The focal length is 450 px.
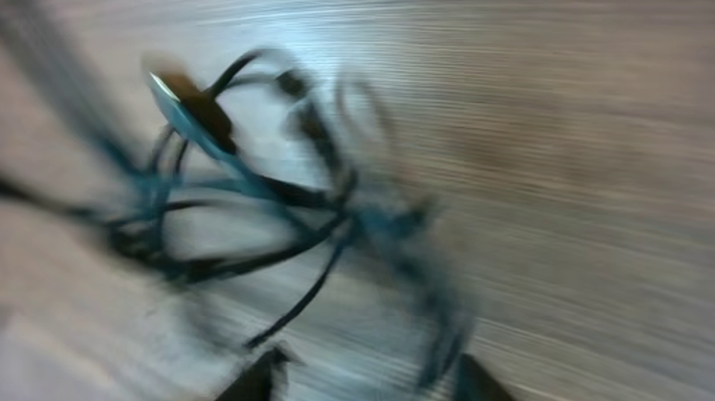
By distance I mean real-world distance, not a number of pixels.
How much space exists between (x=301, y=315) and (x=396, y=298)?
0.08m

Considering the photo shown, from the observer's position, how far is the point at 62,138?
0.48 m

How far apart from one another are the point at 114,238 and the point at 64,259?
0.09 m

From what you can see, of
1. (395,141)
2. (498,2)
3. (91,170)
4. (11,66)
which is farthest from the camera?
(11,66)

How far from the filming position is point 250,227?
0.37 m

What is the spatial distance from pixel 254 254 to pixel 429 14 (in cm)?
22.4

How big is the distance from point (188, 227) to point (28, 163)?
25.8cm

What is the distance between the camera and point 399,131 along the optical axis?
1.003 ft

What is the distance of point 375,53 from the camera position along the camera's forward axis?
0.31 m

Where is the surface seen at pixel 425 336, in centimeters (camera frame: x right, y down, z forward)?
(4.7, 9.3, 30.5)

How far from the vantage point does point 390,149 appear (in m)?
0.31

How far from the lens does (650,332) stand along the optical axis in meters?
0.24

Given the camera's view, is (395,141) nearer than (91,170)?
Yes

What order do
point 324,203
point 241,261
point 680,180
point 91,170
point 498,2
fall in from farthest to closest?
point 91,170
point 241,261
point 324,203
point 498,2
point 680,180

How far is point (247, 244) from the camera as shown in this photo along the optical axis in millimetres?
374

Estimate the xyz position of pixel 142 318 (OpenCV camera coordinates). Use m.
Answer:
(-0.209, 0.115, 0.442)

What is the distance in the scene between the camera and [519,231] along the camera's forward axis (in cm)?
27.2

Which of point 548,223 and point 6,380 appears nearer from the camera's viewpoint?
point 548,223

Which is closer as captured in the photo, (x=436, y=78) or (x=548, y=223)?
(x=548, y=223)

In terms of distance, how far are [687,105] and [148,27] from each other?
419 millimetres

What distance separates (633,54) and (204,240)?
0.34m

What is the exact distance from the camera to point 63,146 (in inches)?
19.10

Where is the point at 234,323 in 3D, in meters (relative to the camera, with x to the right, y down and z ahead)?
(-0.104, 0.105, 0.386)
